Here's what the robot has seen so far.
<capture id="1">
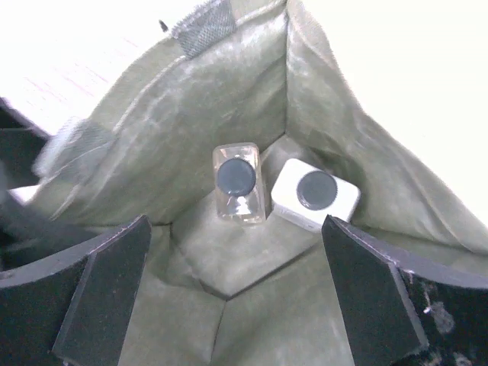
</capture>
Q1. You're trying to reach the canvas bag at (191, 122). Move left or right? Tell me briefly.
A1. Left, judging by the image.

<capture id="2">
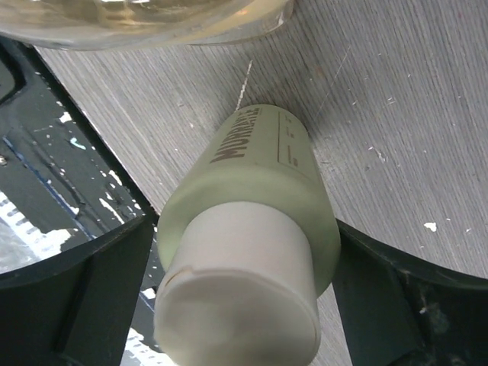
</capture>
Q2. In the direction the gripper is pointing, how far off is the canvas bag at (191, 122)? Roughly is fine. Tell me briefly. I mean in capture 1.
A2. About 12 cm.

